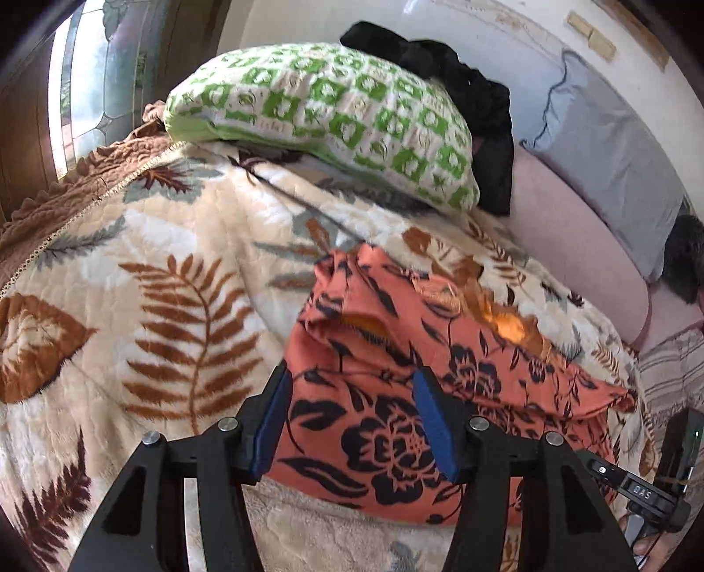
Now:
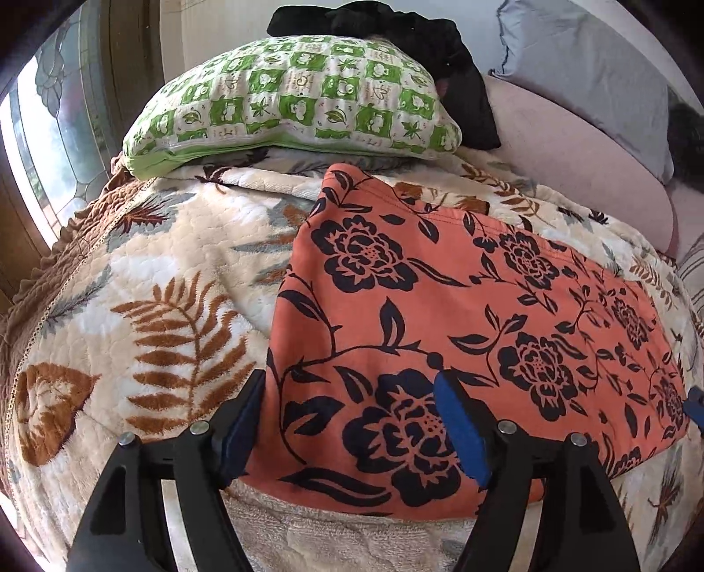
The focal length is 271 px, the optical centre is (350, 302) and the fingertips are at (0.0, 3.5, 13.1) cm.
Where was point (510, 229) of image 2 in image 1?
[496, 297]
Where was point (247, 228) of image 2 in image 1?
[271, 228]
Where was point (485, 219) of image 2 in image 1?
[477, 283]
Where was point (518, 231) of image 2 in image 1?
[502, 299]
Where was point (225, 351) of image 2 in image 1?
[233, 341]
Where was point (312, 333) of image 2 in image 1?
[328, 347]
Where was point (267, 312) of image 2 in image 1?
[278, 315]
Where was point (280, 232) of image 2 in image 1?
[300, 242]
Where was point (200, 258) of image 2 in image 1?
[223, 244]
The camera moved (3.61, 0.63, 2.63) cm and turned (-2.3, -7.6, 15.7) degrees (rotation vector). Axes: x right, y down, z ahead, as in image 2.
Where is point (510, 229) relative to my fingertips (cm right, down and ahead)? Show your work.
Same point in image 1: (496, 297)
Lens distortion: too large to triangulate
Depth by eye: about 24.7 cm
Right of the camera: about 17.2 cm
Down from the camera: about -7.9 cm
Offset = (right, down, depth) - fingertips = (17.2, -7.9, 24.7) - (0.0, 3.5, 13.1) = (17.2, -11.4, 11.6) cm
Between the fingers? no
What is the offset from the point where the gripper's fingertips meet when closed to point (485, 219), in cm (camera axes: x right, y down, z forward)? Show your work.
Same point in image 1: (477, 283)
Lens distortion: too large to triangulate
Depth by eye: about 24.7 cm
Right of the camera: about 13.9 cm
Down from the camera: about -8.6 cm
Offset = (right, down, depth) - fingertips = (13.9, -8.6, 24.7) - (0.0, 3.5, 13.1) = (13.9, -12.1, 11.6) cm
Between the fingers? no
